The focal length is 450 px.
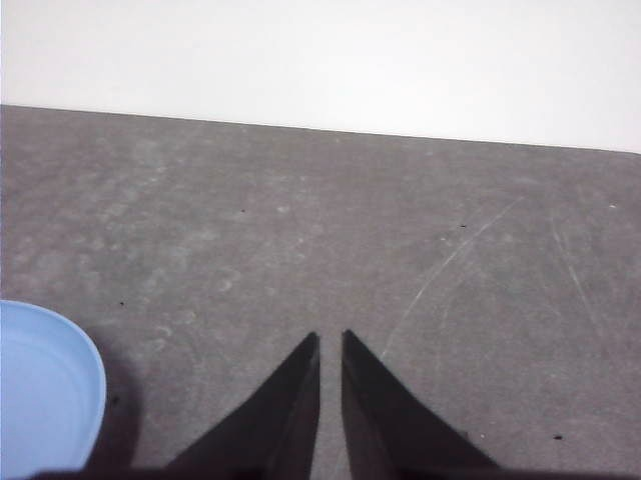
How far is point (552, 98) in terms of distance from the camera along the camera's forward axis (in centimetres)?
65.2

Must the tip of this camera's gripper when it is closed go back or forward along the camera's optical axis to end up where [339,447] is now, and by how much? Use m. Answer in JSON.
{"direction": "forward", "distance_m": 0.117}

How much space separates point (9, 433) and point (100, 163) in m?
0.374

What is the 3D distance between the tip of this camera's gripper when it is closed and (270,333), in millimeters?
195

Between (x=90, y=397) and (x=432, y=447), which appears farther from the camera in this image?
(x=90, y=397)

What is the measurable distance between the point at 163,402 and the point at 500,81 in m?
0.604

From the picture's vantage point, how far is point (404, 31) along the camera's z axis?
0.622 m

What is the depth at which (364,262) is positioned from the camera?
39.5 centimetres

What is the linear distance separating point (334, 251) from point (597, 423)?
0.229m

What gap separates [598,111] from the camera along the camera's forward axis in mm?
658

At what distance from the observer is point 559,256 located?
0.428m

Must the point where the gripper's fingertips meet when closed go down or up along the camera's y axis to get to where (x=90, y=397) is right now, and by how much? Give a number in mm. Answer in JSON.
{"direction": "down", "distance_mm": 53}

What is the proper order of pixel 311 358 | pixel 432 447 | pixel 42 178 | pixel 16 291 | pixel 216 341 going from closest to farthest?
1. pixel 432 447
2. pixel 311 358
3. pixel 216 341
4. pixel 16 291
5. pixel 42 178

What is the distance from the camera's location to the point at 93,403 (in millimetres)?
231

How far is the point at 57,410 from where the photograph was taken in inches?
9.40

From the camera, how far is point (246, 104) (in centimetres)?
68.3

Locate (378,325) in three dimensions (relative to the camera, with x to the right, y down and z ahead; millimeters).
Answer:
(36, 63, 325)

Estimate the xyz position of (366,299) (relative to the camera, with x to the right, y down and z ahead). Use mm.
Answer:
(29, 47, 350)

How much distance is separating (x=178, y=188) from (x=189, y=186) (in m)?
0.012

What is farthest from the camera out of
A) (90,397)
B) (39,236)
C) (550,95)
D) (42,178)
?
(550,95)

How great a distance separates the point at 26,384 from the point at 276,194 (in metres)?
0.300

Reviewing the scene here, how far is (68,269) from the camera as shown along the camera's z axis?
35.4 cm

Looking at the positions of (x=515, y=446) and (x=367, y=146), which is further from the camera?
(x=367, y=146)

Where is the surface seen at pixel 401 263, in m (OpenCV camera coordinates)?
(0.064, 0.022, 0.398)

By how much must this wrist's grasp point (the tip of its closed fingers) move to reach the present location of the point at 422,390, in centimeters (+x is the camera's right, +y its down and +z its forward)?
(5.6, 6.3, 15.4)

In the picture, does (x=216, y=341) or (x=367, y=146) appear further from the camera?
(x=367, y=146)

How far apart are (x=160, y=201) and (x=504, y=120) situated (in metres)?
0.500
